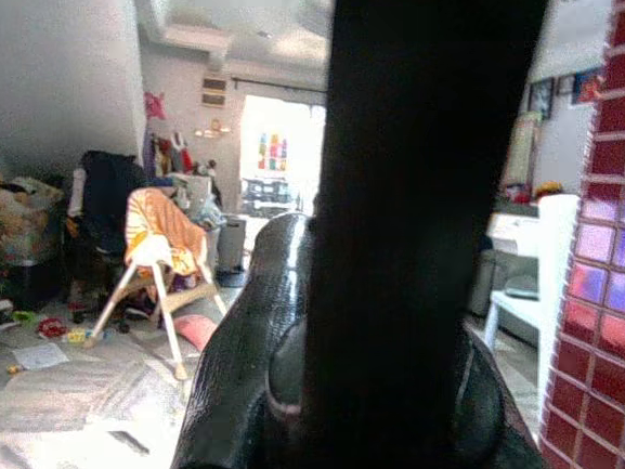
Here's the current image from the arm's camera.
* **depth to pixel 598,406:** 54 cm
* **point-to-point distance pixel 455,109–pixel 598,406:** 63 cm
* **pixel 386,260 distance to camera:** 5 cm
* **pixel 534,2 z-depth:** 5 cm
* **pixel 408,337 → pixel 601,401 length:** 61 cm
